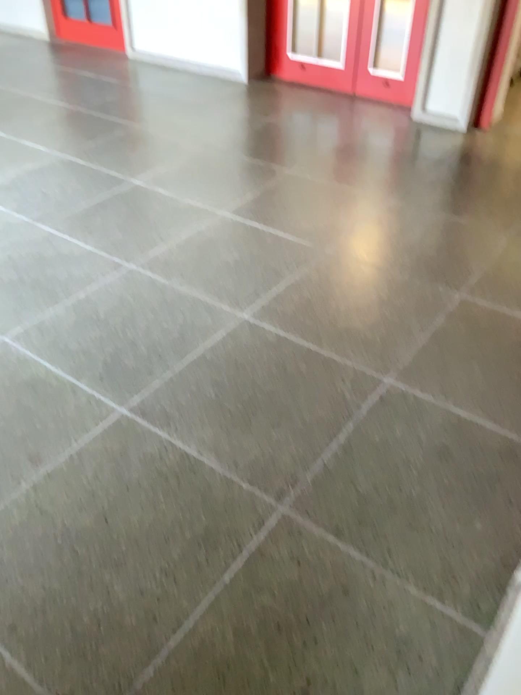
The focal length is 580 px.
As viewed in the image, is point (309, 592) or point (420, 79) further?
point (420, 79)

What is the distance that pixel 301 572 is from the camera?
5.03ft

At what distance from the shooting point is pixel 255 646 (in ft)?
4.56

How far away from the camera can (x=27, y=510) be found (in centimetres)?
169

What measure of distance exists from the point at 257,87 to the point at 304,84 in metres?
0.39

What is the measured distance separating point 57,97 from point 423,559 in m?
4.72

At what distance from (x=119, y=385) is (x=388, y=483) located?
1.01 metres

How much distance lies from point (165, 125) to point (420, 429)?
3216 millimetres

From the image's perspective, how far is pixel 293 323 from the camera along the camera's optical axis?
94.9 inches

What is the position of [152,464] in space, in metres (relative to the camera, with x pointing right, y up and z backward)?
(-0.34, -0.39, -1.83)

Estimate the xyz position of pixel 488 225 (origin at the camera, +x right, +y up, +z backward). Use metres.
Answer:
(1.24, 0.62, -3.15)

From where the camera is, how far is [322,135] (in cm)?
418

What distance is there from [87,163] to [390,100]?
2.51 metres

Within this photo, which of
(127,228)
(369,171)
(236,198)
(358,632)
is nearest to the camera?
(358,632)

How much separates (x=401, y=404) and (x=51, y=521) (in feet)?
3.92

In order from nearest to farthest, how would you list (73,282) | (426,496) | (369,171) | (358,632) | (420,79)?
(358,632), (426,496), (73,282), (369,171), (420,79)

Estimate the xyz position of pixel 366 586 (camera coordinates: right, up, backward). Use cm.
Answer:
(28, -64, -151)

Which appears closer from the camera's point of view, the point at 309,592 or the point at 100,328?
the point at 309,592

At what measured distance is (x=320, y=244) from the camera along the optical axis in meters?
2.95

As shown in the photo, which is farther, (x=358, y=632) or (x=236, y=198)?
(x=236, y=198)

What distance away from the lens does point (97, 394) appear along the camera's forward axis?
6.84 ft

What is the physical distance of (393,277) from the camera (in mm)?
2703

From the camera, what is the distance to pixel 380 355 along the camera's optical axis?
2.25 meters
